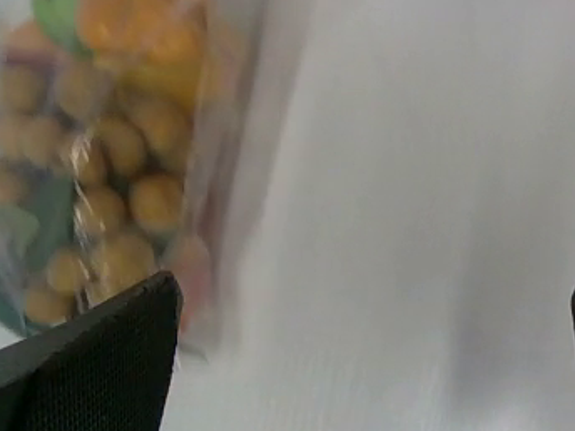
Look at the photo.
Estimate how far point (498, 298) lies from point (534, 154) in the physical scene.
Approx. 8.1 cm.
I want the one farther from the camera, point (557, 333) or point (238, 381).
Point (238, 381).
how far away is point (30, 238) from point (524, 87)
Approx. 27.9 cm.
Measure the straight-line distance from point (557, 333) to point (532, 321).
Approx. 1.4 cm.
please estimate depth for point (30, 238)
Approx. 36.0 cm.
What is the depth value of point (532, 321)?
Approx. 32.4 cm.
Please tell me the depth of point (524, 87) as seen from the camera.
Approx. 35.8 cm.
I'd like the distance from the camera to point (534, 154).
Approx. 34.6 cm.
